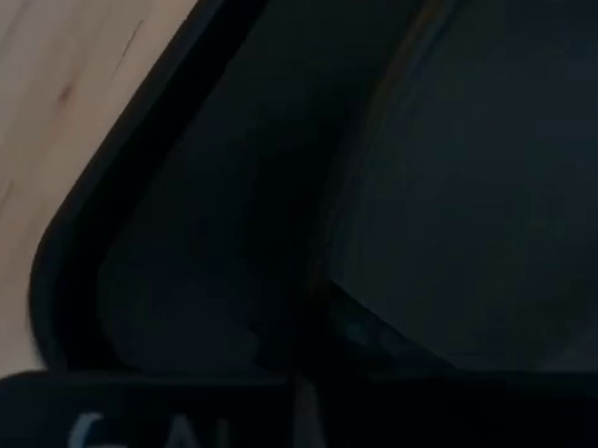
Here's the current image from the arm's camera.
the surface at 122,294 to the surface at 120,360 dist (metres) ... 0.029
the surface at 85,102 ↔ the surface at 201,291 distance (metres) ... 0.094
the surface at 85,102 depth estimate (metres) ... 0.161
